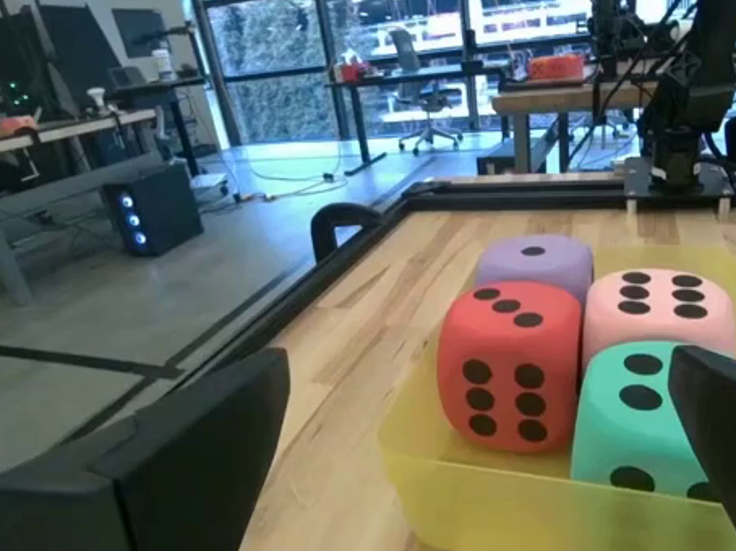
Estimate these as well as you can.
How much do the fingers need to go left or right to get in line with the purple die near (550,260)? Tell me briefly. -> 6.6 centimeters to the right.
Q: lateral offset of the pink die near (650,303) from the end effector's fingertips. Tell me briefly. -> Just about 10.8 centimeters to the right.
Is the closest approach of the TCP's axis to the dice near (509,334) within 3 centimeters? (Y/N) -> N
Does the TCP fall short of the dice near (509,334) after 9 centimeters along its heading? (Y/N) -> Y
